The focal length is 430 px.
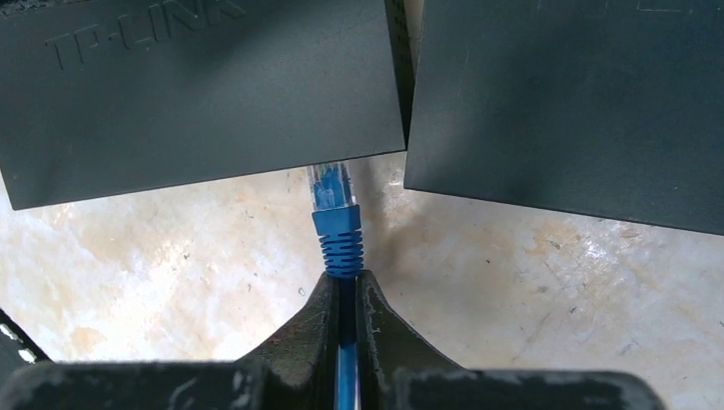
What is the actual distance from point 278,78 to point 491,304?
0.097 metres

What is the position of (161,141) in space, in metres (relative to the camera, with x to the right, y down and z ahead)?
(-0.063, -0.020, 0.137)

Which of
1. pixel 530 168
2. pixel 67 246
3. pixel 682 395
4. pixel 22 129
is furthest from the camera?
pixel 67 246

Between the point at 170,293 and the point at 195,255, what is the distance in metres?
0.024

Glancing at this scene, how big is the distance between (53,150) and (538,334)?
0.178 m

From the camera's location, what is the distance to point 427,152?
113 millimetres

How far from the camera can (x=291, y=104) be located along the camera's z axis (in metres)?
0.121

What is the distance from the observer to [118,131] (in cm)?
14.1

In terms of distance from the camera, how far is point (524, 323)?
0.454ft

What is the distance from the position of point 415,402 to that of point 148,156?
0.133m

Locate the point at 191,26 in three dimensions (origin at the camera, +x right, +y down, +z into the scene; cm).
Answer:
(-5.0, -5.2, 12.7)

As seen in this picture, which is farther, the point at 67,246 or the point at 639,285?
the point at 67,246

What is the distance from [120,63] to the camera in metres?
0.137

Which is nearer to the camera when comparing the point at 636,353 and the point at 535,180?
the point at 535,180

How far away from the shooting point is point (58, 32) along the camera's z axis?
5.66 inches

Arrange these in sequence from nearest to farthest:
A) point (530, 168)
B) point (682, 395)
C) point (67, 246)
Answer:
point (530, 168) → point (682, 395) → point (67, 246)

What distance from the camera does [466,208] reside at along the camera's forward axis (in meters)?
0.138

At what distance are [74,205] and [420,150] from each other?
0.164 m

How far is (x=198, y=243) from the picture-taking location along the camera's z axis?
17.4 centimetres

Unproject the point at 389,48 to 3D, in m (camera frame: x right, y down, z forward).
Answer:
(0.007, -0.040, 0.112)

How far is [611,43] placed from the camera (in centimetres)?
9.6

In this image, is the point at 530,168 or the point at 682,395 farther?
the point at 682,395

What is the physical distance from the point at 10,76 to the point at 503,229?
0.178m
